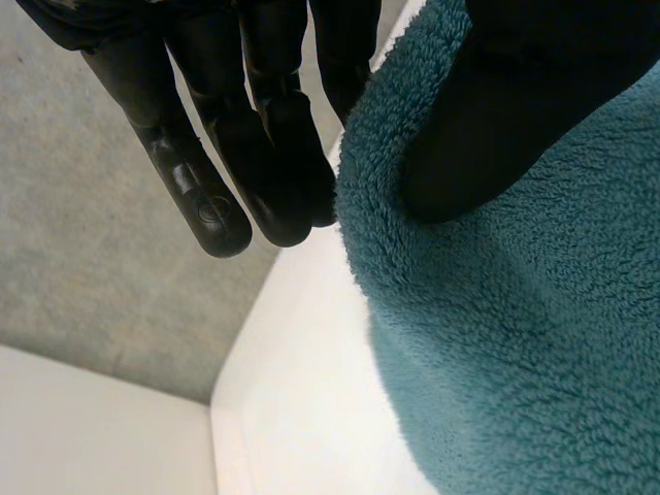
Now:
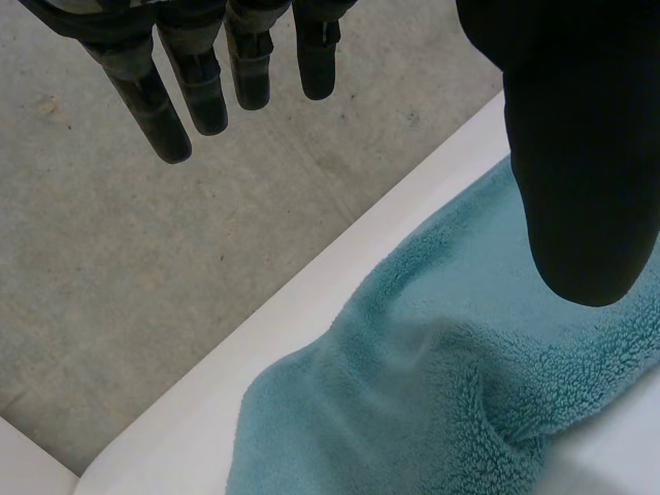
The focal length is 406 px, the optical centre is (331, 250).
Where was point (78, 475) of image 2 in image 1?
[207, 403]
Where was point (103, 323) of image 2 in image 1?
[162, 262]
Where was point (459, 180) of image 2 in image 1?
out of view
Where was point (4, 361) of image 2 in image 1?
[89, 329]
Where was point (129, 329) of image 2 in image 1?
[190, 259]
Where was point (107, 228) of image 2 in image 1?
[119, 162]
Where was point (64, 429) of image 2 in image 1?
[174, 370]
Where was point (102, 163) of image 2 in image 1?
[78, 90]
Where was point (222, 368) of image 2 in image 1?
[301, 262]
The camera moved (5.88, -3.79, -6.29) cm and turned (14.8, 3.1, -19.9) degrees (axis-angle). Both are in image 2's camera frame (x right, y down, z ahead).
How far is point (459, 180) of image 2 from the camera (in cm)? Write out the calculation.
In image 1: out of view, so can't triangulate
Depth ≈ 53.5 cm
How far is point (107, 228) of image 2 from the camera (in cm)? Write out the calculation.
In image 1: (119, 162)
Lens distortion: small
Without the rotation = (119, 162) rotated by (-14.8, -3.1, 19.9) degrees = (125, 196)
Shift in y = 196 − 228 = -32 px
Pixels from centre = 196 − 250 = -54 px
Depth = (focal length × move down − pixels from centre × move ahead) ÷ shift = (406 × (-3.79) − (-54) × (-6.29)) ÷ (-32) = (-1538.74 − 339.66) ÷ (-32) = -1878.4 ÷ (-32) = 58.7 cm
